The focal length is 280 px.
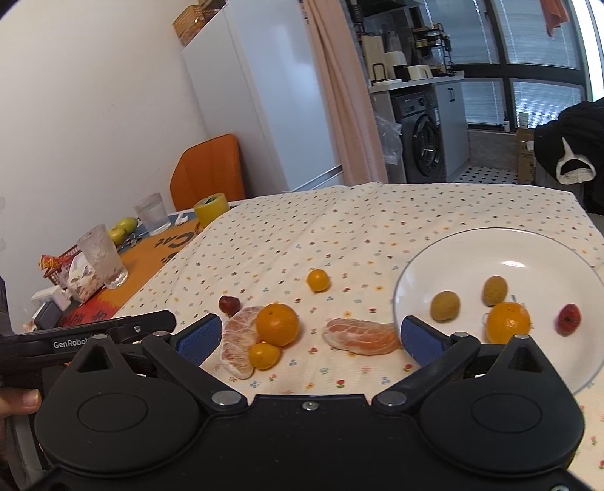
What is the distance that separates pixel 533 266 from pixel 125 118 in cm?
151.0

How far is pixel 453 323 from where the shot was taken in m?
0.220

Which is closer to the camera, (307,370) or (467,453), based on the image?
(467,453)

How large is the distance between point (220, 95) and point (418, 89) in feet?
4.206

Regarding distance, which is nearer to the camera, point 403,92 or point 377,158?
point 377,158

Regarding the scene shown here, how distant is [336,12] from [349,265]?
4.158ft

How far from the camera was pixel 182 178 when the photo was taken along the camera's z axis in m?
1.260

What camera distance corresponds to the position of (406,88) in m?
1.477

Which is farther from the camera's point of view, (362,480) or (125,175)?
(125,175)

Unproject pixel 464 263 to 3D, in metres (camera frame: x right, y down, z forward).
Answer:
(0.157, 0.014, 0.259)

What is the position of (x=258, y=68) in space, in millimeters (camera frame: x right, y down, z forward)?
(-198, -683, 885)

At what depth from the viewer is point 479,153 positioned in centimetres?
224.0

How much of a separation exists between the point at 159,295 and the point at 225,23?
40.34 inches

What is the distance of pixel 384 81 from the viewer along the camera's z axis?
1397 mm

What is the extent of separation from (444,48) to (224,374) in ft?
9.487

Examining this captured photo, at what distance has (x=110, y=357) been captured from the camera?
62mm

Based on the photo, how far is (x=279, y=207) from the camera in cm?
57.5

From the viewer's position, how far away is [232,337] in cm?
26.4

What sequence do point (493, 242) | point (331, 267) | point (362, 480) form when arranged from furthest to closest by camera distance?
point (331, 267)
point (493, 242)
point (362, 480)

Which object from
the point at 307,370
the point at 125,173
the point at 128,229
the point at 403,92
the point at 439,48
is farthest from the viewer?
the point at 439,48

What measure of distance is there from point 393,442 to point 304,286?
0.293 m

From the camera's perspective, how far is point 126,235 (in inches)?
29.26

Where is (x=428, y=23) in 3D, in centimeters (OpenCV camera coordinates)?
(113.8, -220.2, 189.4)
